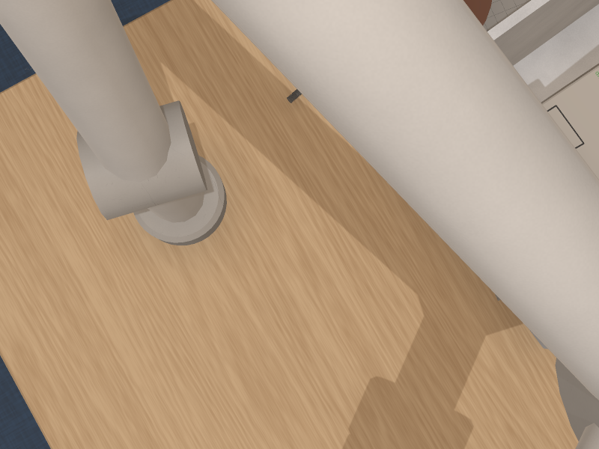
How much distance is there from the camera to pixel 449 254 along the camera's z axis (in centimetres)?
59.3

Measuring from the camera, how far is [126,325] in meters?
0.580

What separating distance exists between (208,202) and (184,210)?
1.79 inches

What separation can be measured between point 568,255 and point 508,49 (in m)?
0.315

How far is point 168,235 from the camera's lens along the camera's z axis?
21.80 inches

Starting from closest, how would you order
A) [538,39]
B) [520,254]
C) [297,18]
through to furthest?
[297,18] → [520,254] → [538,39]

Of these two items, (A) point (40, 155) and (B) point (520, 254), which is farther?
(A) point (40, 155)

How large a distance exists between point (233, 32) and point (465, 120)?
474 mm

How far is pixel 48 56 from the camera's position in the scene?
0.281m

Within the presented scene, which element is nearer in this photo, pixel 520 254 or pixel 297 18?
pixel 297 18

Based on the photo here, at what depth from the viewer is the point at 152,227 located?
1.818 feet

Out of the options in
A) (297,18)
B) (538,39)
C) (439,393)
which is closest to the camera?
(297,18)

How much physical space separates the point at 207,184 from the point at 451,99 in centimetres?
41.2

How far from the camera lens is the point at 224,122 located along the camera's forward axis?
60.0 cm

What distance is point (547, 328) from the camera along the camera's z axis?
20.4 centimetres

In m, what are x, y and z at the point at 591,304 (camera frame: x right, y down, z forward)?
(0.076, 0.021, 0.194)

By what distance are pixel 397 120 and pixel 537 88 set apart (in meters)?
0.486

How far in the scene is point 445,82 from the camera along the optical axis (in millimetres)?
158

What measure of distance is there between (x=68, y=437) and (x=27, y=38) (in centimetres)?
38.6

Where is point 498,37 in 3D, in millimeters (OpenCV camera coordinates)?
(102, -96, 384)

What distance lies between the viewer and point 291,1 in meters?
0.145

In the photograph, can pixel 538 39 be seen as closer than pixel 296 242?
Yes

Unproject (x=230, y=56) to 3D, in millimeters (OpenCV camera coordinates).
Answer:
(-56, -136, 606)
